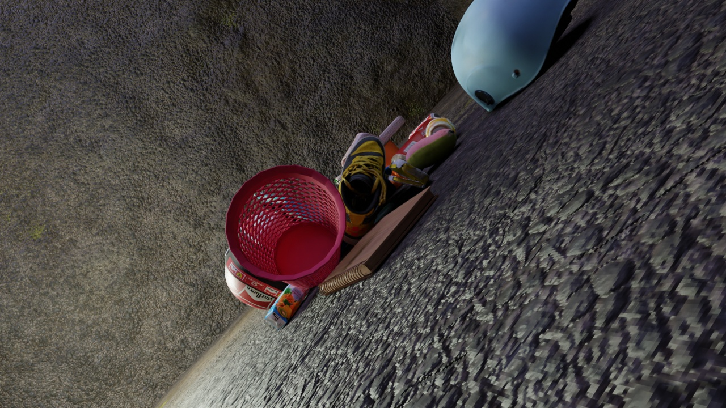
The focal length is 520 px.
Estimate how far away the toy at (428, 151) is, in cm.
100.6
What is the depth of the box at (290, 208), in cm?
112.1
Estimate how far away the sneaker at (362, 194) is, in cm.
97.0
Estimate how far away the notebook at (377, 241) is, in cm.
79.6
